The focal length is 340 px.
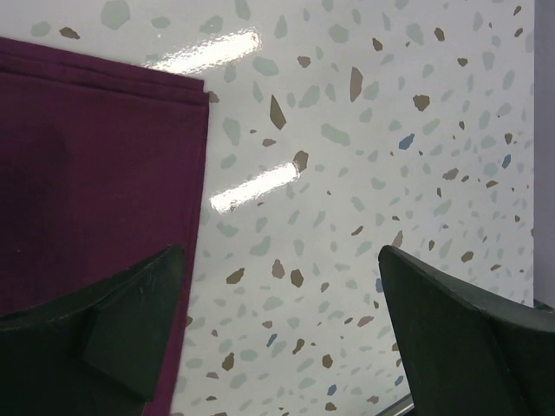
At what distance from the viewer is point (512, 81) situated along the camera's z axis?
34.8 centimetres

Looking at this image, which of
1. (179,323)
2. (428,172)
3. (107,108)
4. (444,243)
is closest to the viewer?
(107,108)

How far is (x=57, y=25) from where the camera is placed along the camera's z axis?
20.5cm

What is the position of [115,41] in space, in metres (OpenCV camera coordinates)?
(-0.109, -0.111, 0.218)

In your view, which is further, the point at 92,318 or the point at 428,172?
the point at 428,172

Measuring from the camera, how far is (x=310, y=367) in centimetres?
37.0

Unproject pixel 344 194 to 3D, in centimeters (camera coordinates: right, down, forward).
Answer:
(5.6, -1.8, 31.7)

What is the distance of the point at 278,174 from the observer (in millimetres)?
287

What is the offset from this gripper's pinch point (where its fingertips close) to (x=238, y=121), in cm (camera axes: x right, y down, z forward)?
(-3.4, -8.8, 11.2)

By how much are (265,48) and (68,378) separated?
0.242 meters

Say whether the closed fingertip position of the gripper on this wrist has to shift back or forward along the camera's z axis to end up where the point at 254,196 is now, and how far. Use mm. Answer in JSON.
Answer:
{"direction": "forward", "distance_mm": 136}

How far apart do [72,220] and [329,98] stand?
216mm

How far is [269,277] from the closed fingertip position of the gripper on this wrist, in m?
0.171

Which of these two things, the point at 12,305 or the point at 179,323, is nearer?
the point at 12,305

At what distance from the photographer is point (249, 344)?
33.0cm

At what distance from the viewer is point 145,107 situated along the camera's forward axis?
0.771 feet

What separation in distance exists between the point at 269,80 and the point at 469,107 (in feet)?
0.695

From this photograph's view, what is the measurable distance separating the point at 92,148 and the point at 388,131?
24.3 centimetres

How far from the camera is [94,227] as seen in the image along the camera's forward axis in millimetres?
245

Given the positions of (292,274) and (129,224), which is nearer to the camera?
(129,224)

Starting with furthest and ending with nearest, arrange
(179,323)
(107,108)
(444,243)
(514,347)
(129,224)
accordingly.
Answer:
(444,243)
(179,323)
(129,224)
(107,108)
(514,347)

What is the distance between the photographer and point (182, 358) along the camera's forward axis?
0.308 meters

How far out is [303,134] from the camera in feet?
0.931

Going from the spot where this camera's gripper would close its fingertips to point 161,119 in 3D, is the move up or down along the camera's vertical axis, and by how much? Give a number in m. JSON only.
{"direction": "up", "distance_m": 0.085}

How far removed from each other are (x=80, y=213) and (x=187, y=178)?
0.257ft

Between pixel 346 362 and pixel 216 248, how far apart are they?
216mm

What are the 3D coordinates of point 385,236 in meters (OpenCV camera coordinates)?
(0.104, 0.023, 0.350)
